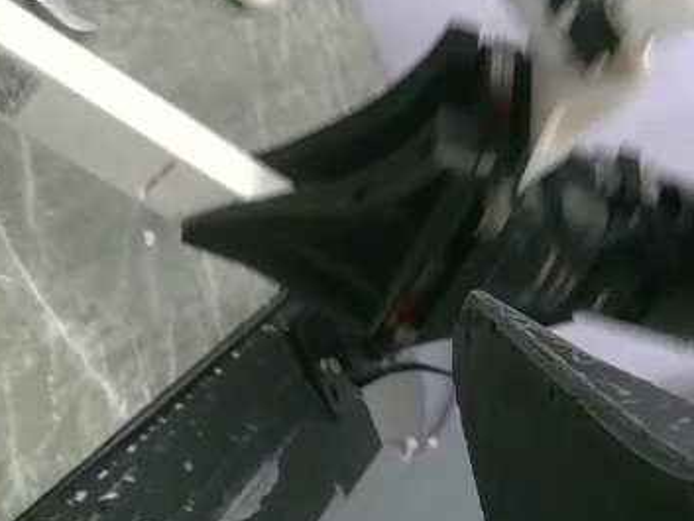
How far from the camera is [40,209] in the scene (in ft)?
1.278

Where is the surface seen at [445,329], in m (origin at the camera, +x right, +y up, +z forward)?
(0.033, -0.023, 0.306)

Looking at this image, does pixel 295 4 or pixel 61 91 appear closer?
pixel 61 91

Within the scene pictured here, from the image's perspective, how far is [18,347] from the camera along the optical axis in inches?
14.12

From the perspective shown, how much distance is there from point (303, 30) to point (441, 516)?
1.284 ft

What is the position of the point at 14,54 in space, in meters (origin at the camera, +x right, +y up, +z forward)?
(-0.107, 0.066, 0.258)

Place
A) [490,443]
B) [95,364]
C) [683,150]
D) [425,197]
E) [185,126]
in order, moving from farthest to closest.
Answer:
[683,150]
[95,364]
[185,126]
[425,197]
[490,443]

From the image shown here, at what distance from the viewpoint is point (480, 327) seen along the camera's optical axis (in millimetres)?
140

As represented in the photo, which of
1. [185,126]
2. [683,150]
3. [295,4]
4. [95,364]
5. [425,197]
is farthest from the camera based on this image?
[683,150]

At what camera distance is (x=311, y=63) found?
67.6 cm

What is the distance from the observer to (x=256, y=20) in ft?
2.027

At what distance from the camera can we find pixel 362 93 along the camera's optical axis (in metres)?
0.747

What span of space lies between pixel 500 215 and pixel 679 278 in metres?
0.070

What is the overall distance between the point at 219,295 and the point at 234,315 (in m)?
0.016

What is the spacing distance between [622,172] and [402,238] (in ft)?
0.249

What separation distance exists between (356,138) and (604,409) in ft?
0.722

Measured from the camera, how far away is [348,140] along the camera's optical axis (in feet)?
1.007

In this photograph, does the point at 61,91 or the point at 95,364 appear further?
the point at 95,364

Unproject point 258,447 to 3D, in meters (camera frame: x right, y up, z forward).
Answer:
(-0.051, -0.105, 0.486)

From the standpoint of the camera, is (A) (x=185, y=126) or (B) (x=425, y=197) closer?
(B) (x=425, y=197)

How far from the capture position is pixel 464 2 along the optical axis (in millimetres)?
794

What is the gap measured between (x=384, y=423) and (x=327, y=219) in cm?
35.4

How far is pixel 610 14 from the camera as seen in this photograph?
0.222 metres
